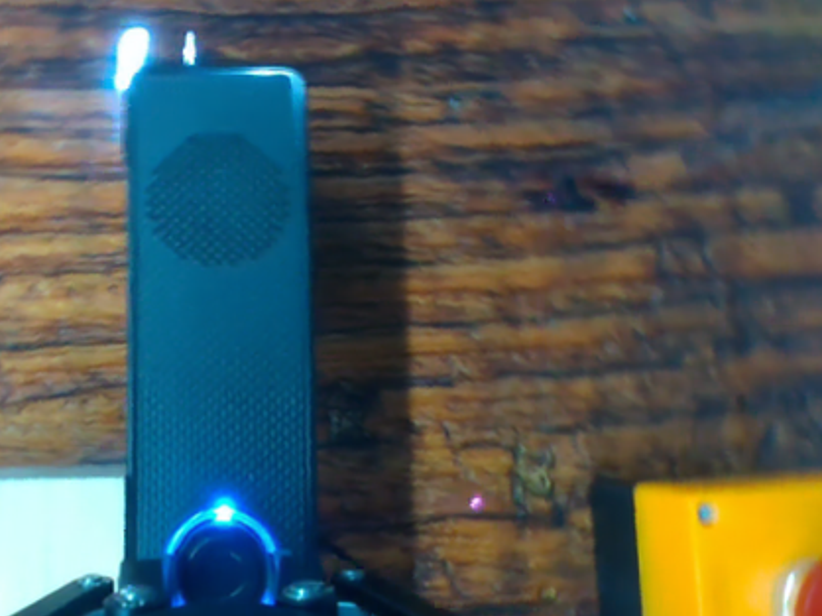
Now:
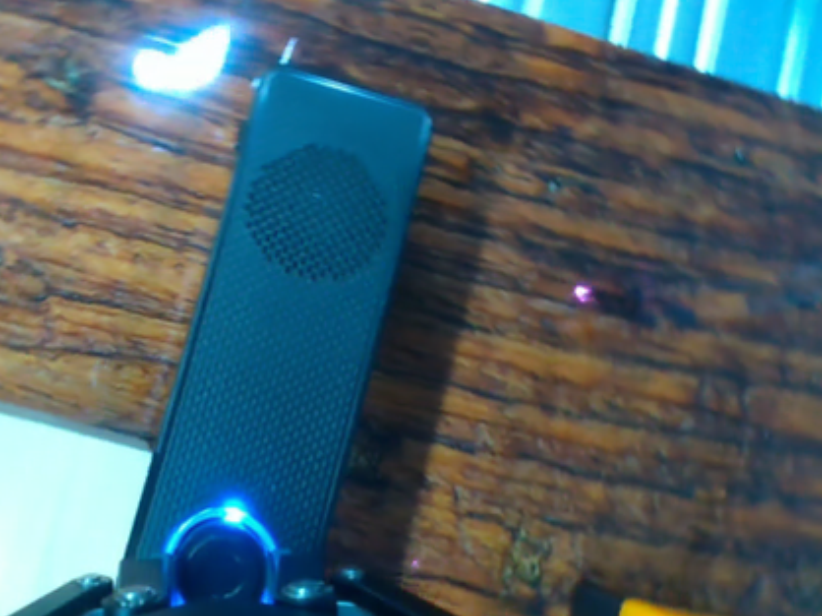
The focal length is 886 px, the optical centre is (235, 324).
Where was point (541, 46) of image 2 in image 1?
out of view
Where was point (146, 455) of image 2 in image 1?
[119, 481]
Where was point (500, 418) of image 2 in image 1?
[468, 343]
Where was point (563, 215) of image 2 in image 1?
[472, 128]
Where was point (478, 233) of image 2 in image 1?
[396, 170]
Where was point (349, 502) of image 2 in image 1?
[343, 467]
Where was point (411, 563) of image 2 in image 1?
[422, 510]
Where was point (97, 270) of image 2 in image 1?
[35, 315]
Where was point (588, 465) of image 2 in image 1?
[569, 364]
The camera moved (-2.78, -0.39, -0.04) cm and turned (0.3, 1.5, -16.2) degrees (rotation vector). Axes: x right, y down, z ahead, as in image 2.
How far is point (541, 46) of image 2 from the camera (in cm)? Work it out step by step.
In image 1: out of view, so can't triangulate
Estimated depth: about 35.9 cm
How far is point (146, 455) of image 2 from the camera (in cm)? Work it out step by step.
In image 1: (119, 481)
Lens distortion: small
With the camera's turn undone = (119, 481) rotated by (-0.3, -1.5, 16.2) degrees = (55, 444)
Shift in x = 55 - 146 = -91 px
Pixels from centre = 55 - 235 = -180 px
Depth = (focal length * move right - pixels from centre * move ahead) / shift = (886 * (-2.78) - (-180) * (-0.04)) / (-91) = (-2463.08 - 7.2) / (-91) = -2470.28 / (-91) = 27.1 cm
